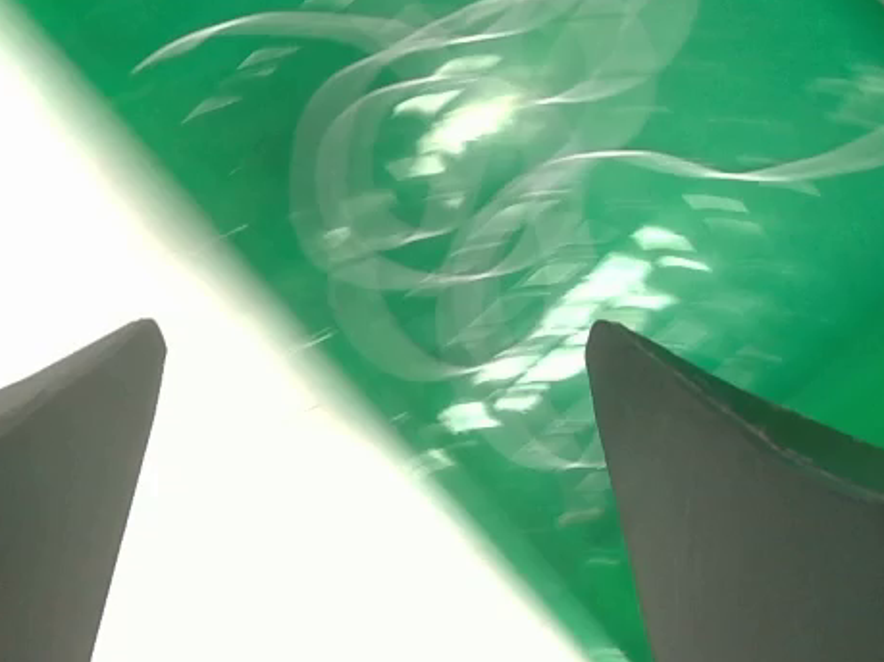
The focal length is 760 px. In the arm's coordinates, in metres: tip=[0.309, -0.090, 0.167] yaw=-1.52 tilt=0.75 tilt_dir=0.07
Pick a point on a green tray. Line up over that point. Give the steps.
Green tray: at (509, 68)
Going straight down, the gripper lands at: (386, 239)
Gap right in the image ≈ 0.050 m
Gap up in the image ≈ 0.070 m
Image right, in the arm's axes = (cos(yaw), sin(yaw)) = (cos(-1.52), sin(-1.52)) = (0.051, -0.999)
Image up, in the arm's axes = (-sin(yaw), cos(yaw)) = (0.999, 0.051)
Move = gap right × image right + gap up × image up = 0.050 × (0.051, -0.999) + 0.070 × (0.999, 0.051) = (0.072, -0.046) m
New position = tip + move = (0.309, -0.090) + (0.072, -0.046) = (0.381, -0.136) m
Distance to move = √(0.072² + (-0.046)²) = 0.085 m
Lined up before moving (within 0.02 m)? 0.085 ≥ 0.02, so no
